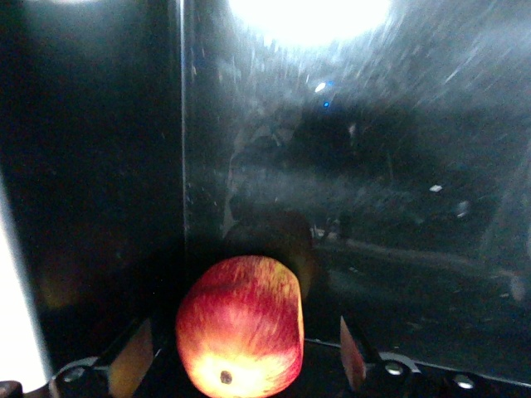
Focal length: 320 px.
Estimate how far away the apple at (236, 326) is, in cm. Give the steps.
Real size ≈ 6.5 cm
Edge pixels: (176, 326), (303, 326)
Size in the image = 303 − 176 = 127 px
Depth = focal length × real size / size in the image = 320 × 6.5 / 127 = 16.4 cm
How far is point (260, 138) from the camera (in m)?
0.17
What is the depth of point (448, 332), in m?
0.19
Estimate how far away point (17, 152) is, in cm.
9.3
